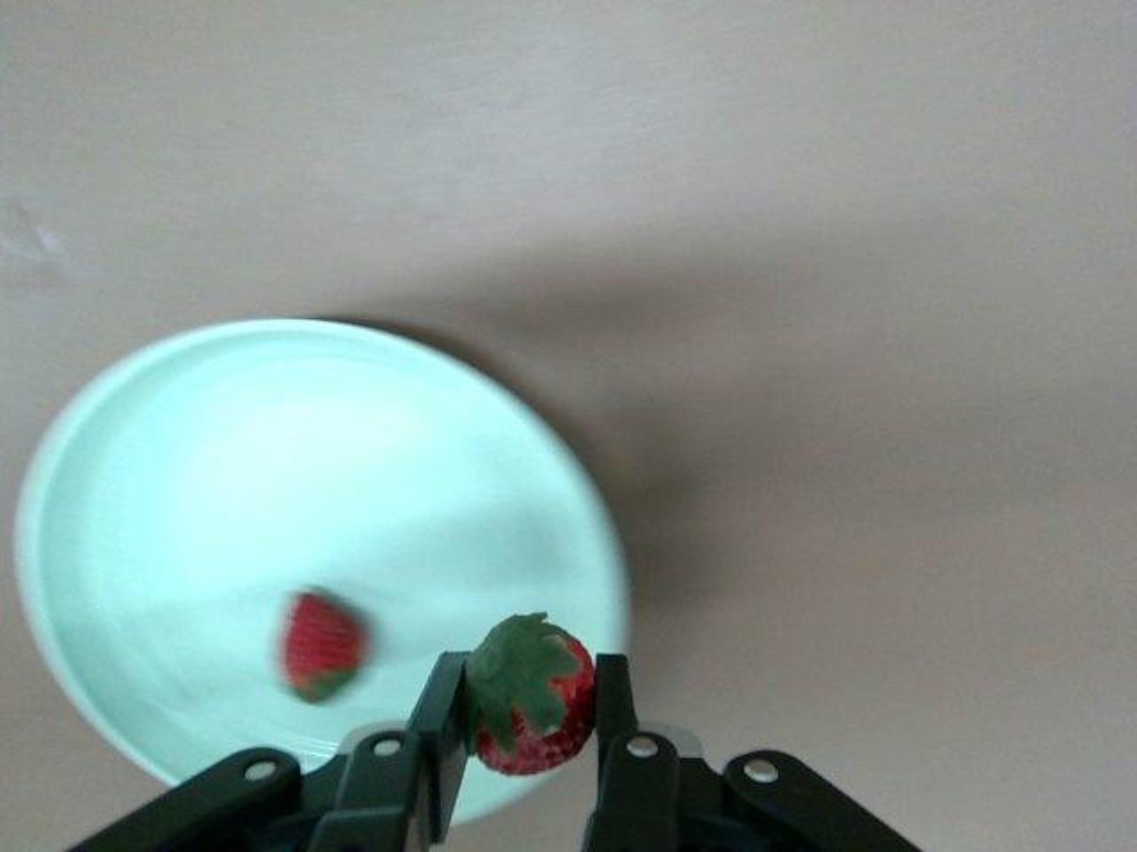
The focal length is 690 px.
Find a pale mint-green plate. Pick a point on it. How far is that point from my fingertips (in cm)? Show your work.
Where the fingertips would meet: at (530, 693), depth ≈ 16.4 cm
Pale mint-green plate: at (246, 462), depth ≈ 23.6 cm
Forward = object depth − fingertip depth = 23.6 − 16.4 = 7.2 cm
Right of the fingertips ≈ -10.2 cm
Down from the fingertips ≈ -5.2 cm
Total distance = √(forward² + right² + down²) = √(7.2² + (-10.2)² + (-5.2)²) = 13.5 cm
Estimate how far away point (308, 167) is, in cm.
21.2
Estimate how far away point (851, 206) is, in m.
0.215
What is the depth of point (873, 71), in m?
0.203
